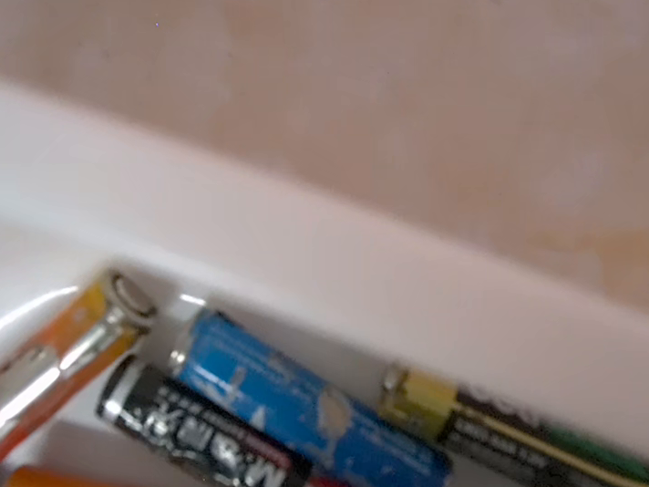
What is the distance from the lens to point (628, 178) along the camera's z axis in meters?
0.09

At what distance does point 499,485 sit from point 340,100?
0.06 meters

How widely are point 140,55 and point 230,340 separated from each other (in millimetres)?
43

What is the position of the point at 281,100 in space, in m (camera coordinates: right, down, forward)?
(-0.007, -0.020, 0.095)

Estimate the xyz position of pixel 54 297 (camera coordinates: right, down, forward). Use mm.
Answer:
(-42, 8, 95)

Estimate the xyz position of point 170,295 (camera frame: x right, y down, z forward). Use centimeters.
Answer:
(-2.4, 0.8, 9.4)

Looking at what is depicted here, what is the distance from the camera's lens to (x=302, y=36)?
0.09 m

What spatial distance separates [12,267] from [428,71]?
7.0 cm

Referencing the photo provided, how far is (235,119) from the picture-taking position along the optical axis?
9.5 cm

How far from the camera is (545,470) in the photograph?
0.274 ft

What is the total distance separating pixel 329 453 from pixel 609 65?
0.07 meters

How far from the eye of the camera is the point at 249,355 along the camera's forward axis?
0.282 ft

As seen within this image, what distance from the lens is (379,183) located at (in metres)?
0.09

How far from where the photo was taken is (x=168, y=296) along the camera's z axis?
0.09 metres

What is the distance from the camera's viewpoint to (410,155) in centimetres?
9.4

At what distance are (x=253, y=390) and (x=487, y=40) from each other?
59 millimetres

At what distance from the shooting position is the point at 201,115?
95 mm
